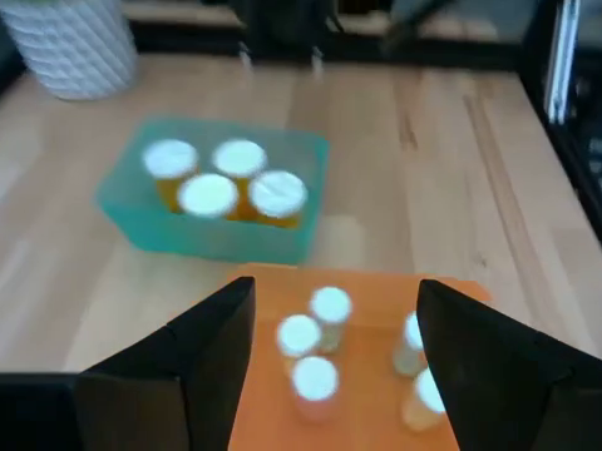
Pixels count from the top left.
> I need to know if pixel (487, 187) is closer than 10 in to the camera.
no
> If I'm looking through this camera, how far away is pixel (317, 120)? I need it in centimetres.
52.3
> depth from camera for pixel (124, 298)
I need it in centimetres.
34.9
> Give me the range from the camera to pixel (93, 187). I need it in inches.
17.2
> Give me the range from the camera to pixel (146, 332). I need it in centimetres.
33.0
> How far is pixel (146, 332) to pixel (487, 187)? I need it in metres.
0.378
